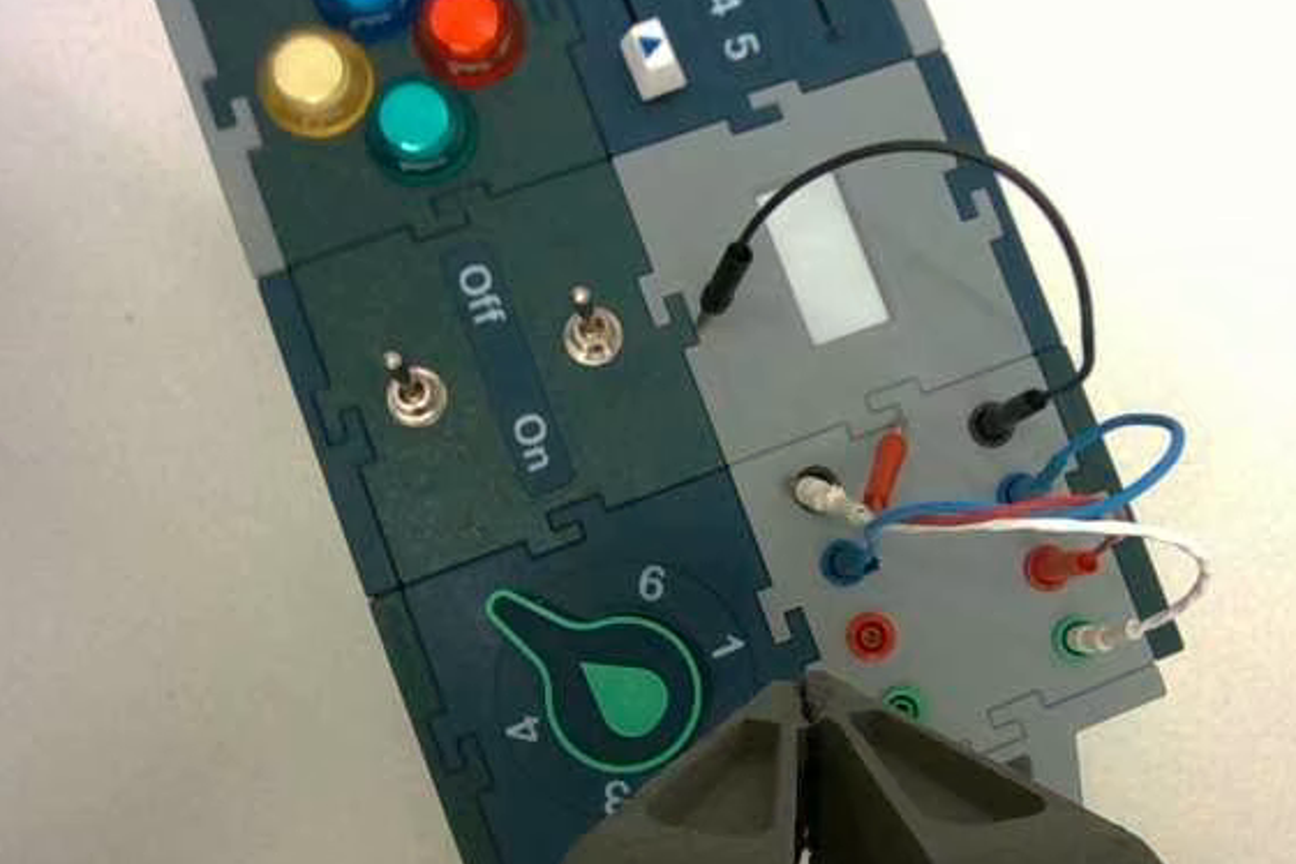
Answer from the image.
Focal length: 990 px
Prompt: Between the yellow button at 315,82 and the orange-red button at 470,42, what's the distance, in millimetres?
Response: 46 millimetres.

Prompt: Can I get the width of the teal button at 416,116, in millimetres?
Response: 25 millimetres.

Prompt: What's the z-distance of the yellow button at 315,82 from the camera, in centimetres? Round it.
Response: 28 centimetres.

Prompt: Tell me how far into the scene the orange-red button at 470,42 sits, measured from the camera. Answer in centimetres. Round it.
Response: 28 centimetres.

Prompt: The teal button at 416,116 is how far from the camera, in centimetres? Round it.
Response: 28 centimetres.

